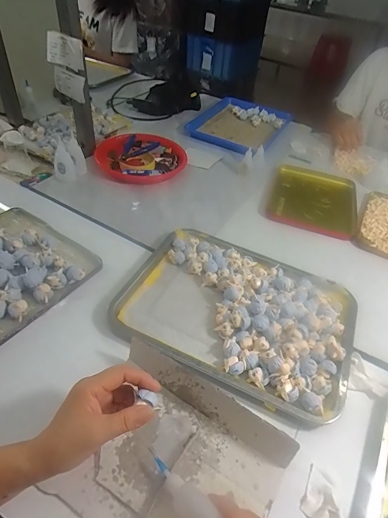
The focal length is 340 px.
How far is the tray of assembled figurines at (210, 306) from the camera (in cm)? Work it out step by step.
Edges: (111, 301), (347, 389)
Actual span: about 39.7 cm
Apparent span = sqrt((347 - 111)^2 + (389 - 301)^2) = 252 px
Distance from the camera = focal length * actual span / apparent span = 340 * 39.7 / 252 = 53.6 cm
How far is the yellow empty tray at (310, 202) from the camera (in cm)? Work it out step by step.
Edges: (269, 191), (357, 214)
Actual span: about 22.4 cm
Apparent span = sqrt((357 - 269)^2 + (214 - 191)^2) = 91 px
Distance from the camera = focal length * actual span / apparent span = 340 * 22.4 / 91 = 83.7 cm
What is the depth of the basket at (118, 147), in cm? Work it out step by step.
Edges: (94, 159), (187, 159)
Actual span: about 23.3 cm
Apparent span = 187 - 94 = 93 px
Distance from the camera = focal length * actual span / apparent span = 340 * 23.3 / 93 = 85.2 cm
